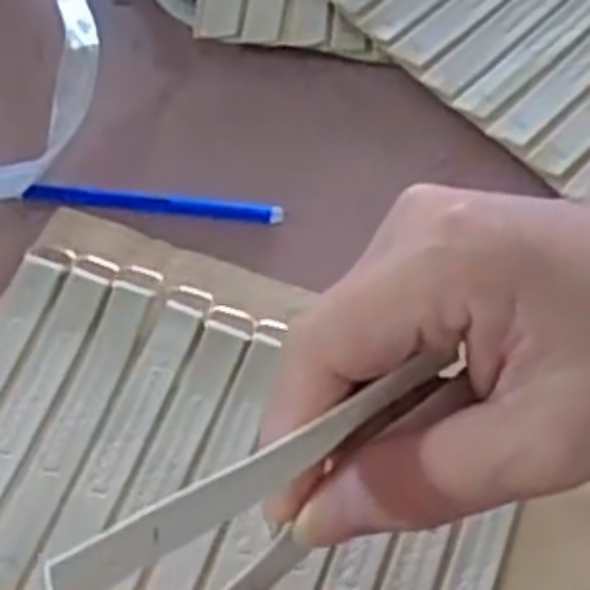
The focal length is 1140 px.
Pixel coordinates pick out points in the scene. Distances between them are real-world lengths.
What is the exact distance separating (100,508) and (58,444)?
2.4cm

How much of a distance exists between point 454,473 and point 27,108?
224 millimetres

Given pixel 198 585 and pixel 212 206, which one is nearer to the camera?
pixel 198 585

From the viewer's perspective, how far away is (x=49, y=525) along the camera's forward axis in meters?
0.338

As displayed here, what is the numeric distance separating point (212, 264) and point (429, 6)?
0.421 ft

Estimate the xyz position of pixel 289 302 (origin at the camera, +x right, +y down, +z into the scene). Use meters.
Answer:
(-0.002, 0.002, 0.370)

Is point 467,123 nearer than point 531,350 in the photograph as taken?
No

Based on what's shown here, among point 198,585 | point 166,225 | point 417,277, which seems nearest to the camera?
point 417,277

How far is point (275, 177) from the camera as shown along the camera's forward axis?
0.388 metres

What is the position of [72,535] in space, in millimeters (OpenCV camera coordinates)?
(-65, 69, 338)

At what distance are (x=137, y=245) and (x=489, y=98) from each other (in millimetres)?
133

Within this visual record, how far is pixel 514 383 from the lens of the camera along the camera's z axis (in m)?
0.244

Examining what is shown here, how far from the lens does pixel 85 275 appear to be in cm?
37.1

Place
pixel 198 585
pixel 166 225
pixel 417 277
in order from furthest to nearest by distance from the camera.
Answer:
pixel 166 225 → pixel 198 585 → pixel 417 277

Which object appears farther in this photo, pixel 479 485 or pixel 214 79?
pixel 214 79

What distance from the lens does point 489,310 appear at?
23.3 cm

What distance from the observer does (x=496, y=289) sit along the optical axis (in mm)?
232

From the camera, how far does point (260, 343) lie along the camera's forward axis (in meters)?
0.362

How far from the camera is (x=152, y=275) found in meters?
0.373

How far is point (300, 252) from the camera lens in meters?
0.379

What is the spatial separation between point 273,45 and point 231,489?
0.227 m

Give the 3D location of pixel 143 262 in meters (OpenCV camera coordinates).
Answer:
(-0.050, -0.011, 0.377)

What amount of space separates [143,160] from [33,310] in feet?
0.216
